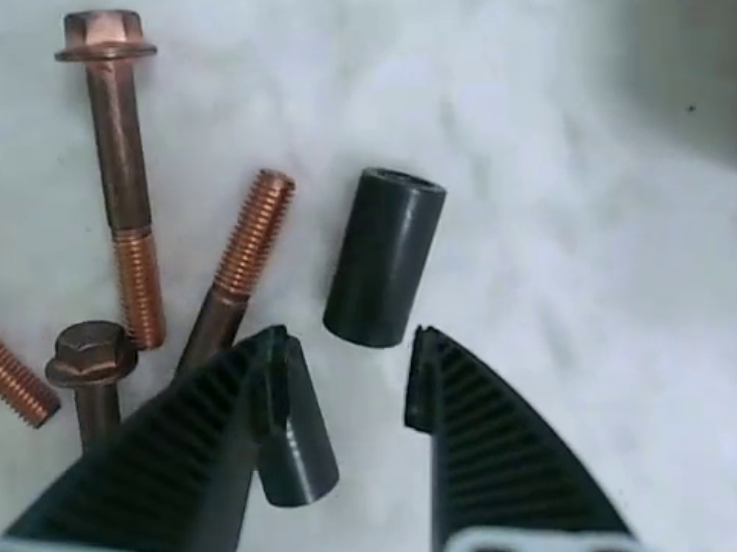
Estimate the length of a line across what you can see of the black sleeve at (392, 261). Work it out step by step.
Actual size: about 1.8 cm
Edges: (342, 247), (423, 271)
Size in pixels = sqrt((423 - 342)^2 + (271 - 247)^2) = 84 px
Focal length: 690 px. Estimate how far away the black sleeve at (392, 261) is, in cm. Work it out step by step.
Depth = focal length * actual size / size in pixels = 690 * 1.8 / 84 = 14.8 cm
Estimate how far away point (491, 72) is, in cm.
14.4
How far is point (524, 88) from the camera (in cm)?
14.4
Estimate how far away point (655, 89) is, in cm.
14.0
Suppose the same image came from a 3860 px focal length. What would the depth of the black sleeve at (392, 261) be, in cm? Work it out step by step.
Depth = focal length * actual size / size in pixels = 3860 * 1.8 / 84 = 82.7 cm
